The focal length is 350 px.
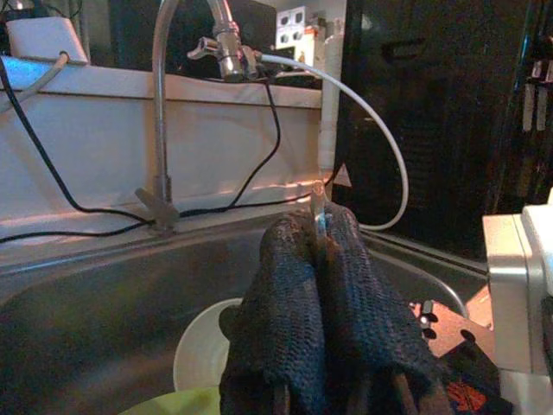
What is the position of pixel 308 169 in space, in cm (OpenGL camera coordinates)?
(6.8, 9.7, -78.9)

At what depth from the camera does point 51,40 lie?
1.340 feet

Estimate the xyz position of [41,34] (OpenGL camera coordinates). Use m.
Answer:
(-0.273, 0.207, -0.402)

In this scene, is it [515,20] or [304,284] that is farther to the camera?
[515,20]

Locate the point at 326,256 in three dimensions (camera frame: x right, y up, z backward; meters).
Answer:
(0.010, -0.010, -0.077)

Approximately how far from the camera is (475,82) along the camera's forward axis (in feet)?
1.514

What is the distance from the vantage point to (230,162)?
0.662 metres

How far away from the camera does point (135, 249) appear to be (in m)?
0.504

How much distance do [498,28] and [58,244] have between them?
0.644m

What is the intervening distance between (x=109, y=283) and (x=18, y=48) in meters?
0.301

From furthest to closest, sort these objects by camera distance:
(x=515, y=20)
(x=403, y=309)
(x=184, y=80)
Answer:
(x=184, y=80)
(x=515, y=20)
(x=403, y=309)

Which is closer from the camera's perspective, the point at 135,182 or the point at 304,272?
the point at 304,272

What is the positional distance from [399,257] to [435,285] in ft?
0.254

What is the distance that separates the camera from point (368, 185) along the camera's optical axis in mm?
610

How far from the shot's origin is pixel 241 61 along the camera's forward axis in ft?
1.211

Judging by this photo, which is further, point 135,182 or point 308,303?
point 135,182

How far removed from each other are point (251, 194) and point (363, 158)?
0.232 m

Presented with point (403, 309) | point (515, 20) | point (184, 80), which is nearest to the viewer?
point (403, 309)

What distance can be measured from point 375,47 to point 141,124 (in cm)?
38.6

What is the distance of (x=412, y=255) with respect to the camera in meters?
0.536

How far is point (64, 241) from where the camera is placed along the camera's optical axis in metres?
0.497

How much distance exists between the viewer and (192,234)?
562 millimetres

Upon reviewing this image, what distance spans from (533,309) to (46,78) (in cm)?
50.7
